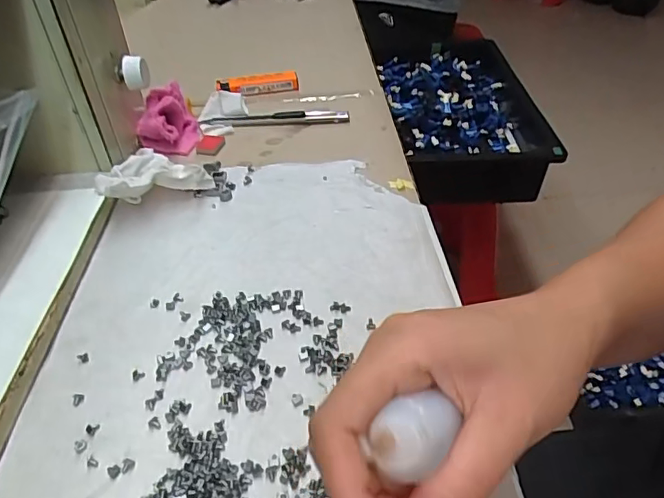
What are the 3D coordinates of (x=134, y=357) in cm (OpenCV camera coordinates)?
(-10.4, 5.7, 27.8)

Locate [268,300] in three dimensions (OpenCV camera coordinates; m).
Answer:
(-0.037, 0.030, 0.307)

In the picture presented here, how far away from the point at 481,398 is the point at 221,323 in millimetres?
169

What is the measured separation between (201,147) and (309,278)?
183 mm

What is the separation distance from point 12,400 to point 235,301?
118mm

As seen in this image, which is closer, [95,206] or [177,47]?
[95,206]

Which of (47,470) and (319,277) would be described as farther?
(319,277)

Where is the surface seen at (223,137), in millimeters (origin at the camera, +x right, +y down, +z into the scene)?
(-92, -95, 452)

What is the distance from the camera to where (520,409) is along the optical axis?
16.5cm

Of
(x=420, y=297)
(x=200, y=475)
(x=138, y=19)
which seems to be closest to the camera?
(x=200, y=475)

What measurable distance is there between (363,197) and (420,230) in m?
0.05

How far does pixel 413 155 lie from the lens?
728mm

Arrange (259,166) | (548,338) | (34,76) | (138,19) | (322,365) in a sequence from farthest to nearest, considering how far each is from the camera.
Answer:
(138,19), (259,166), (34,76), (322,365), (548,338)

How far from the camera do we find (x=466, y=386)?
0.555 ft

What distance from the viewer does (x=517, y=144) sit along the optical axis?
34.15 inches

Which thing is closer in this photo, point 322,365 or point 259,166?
point 322,365

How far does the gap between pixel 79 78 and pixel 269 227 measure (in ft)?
0.51

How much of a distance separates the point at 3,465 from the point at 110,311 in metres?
0.09

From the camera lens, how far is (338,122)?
1.540ft

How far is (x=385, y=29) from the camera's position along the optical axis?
1.09m

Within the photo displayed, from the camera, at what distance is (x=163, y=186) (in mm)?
377

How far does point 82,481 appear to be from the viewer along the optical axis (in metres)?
0.23

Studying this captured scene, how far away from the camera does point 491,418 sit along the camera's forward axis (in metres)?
0.16
